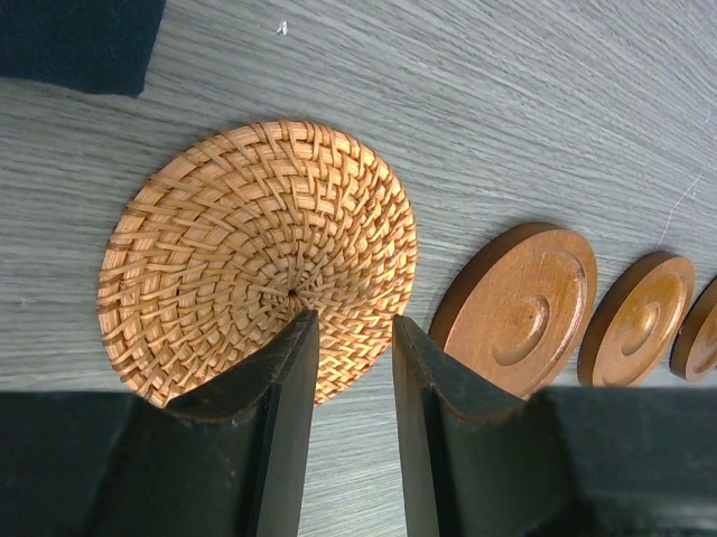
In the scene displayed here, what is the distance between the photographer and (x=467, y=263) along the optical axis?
0.622 feet

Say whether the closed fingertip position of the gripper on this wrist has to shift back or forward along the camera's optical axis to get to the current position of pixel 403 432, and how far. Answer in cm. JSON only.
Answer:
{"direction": "back", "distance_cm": 3.8}

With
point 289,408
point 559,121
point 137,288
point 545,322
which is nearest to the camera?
point 289,408

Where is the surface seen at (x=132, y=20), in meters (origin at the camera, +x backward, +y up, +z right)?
(-0.081, 0.047, -0.042)

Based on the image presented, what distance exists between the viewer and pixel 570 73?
0.178 meters

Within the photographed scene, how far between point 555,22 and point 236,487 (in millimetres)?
184

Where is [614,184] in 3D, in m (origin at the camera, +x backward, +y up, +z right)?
(-0.225, 0.045, 0.132)

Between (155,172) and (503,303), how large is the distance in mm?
154

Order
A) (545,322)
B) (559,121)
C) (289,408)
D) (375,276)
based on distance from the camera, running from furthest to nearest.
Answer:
(545,322)
(559,121)
(375,276)
(289,408)

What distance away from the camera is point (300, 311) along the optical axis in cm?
14.4

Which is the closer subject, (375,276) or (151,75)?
(151,75)

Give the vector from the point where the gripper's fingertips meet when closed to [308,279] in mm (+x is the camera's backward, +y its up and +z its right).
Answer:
(3, 14, -15)

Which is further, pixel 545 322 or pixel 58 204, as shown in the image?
pixel 545 322

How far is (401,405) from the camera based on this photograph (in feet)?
0.385

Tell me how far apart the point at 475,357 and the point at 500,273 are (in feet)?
0.143

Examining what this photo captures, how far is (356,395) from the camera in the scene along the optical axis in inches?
7.32

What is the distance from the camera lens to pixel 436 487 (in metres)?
0.068

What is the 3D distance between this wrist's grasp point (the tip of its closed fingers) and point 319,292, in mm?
15

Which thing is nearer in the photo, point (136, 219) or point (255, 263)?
point (136, 219)

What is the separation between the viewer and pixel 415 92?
0.144 metres

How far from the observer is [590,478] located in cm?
3.1

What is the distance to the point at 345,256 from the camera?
5.85 inches

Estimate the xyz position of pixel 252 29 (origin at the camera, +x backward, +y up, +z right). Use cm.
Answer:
(-11.2, 6.2, -2.7)

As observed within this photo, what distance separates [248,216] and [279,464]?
0.070 metres

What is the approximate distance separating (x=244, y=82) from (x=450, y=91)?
0.072 m

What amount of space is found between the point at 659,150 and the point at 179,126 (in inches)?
9.60

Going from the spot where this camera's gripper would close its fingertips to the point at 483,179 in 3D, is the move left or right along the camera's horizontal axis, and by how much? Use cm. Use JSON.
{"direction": "right", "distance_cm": 5.2}
